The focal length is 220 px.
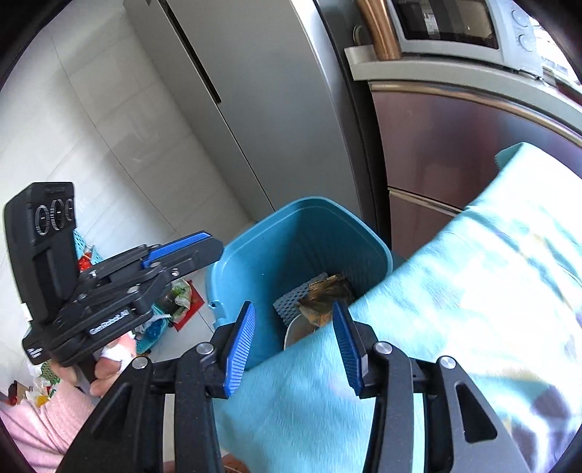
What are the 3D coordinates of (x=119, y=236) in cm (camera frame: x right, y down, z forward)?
(-93.6, -8.5, 94.0)

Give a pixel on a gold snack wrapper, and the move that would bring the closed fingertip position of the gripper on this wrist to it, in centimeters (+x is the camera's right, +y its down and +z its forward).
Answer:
(326, 295), offset (5.5, 3.6, 23.7)

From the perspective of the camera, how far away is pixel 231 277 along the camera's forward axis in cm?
31.5

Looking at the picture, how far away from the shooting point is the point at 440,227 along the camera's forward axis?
0.557 meters

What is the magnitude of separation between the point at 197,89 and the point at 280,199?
0.618 meters

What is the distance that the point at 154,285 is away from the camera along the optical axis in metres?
0.110

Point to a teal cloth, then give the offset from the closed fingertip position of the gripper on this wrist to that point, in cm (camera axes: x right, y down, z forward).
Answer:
[455,291], offset (10.4, -1.1, -1.4)

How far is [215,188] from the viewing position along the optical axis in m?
1.255

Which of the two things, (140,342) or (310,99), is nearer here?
(310,99)

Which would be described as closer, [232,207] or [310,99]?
[310,99]

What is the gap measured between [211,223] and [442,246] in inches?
53.26

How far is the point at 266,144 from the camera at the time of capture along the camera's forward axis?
27.80 inches

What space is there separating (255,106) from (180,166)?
0.694m

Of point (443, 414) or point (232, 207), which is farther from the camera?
point (232, 207)

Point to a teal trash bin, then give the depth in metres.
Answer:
(291, 233), 0.339 metres

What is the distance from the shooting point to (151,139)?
881 mm

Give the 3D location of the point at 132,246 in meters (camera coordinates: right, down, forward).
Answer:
(-0.895, -0.029, 1.017)

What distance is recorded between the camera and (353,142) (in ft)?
1.663

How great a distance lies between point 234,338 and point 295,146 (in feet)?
2.103

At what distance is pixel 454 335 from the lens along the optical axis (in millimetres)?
100
